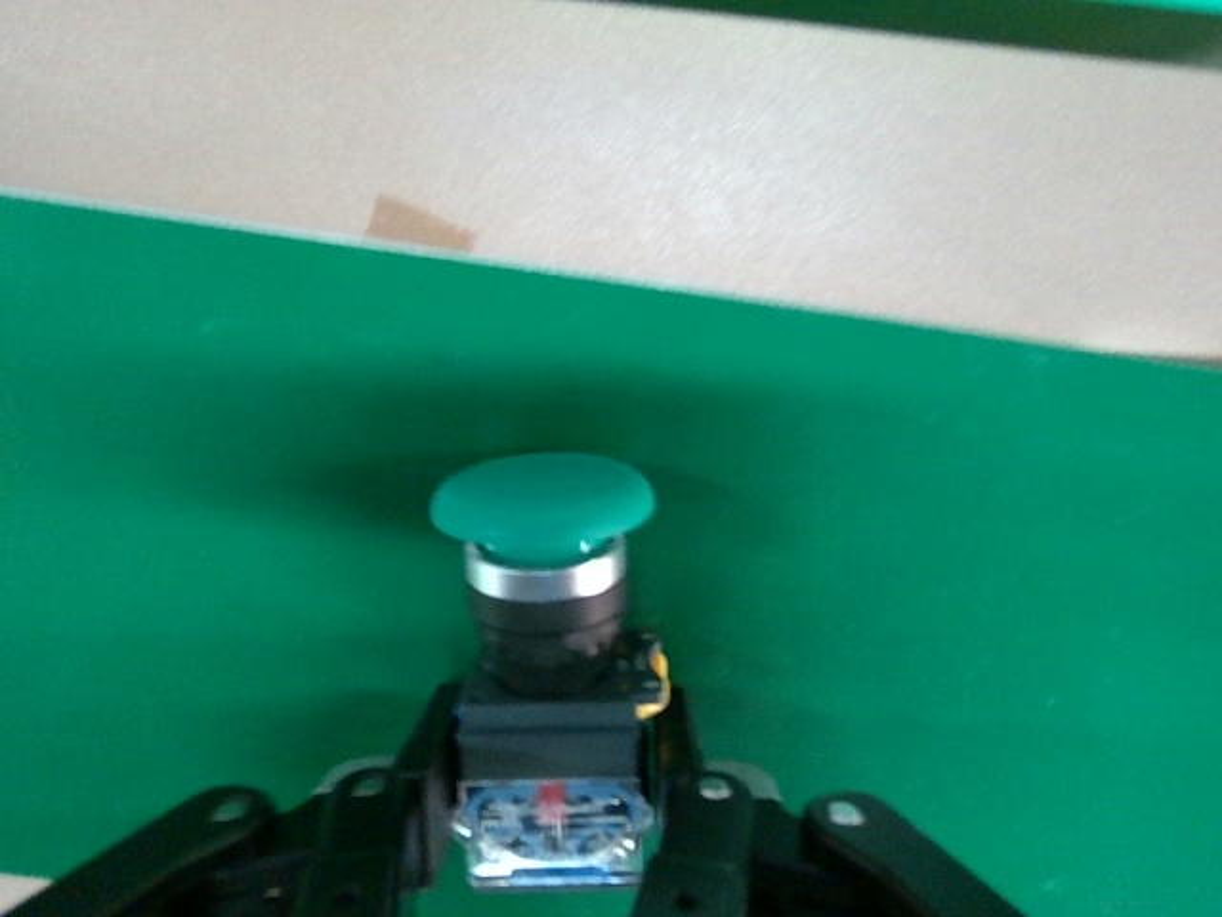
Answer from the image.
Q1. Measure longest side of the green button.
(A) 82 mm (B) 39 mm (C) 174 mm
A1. (B)

